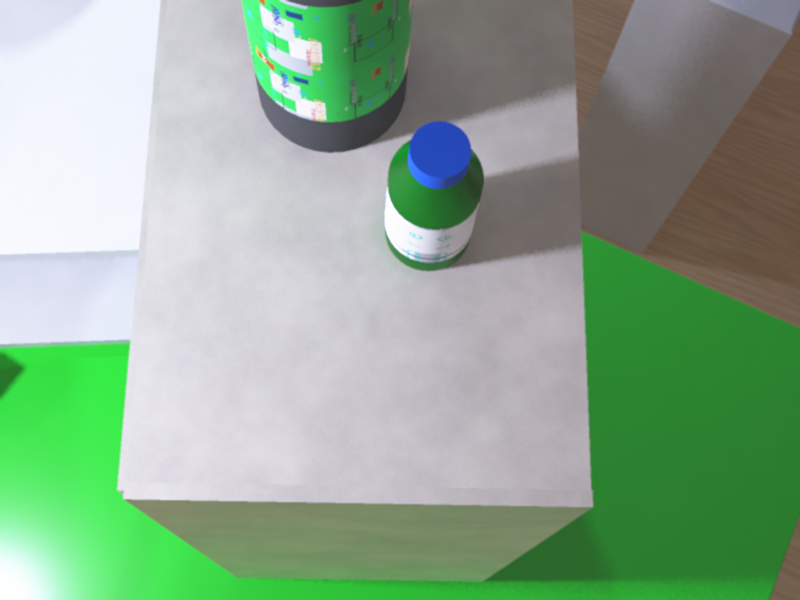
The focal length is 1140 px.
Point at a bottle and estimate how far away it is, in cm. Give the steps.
Pixel: (432, 197)
Edges: (387, 193), (479, 199)
Size in pixels = √((479 − 387)² + (199 − 193)²) = 92 px
Real size ≈ 4.6 cm
Depth = focal length × real size / size in pixels = 1140 × 4.6 / 92 = 57.0 cm
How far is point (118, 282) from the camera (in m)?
1.227
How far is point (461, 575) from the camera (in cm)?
108.4
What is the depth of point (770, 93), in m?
2.362
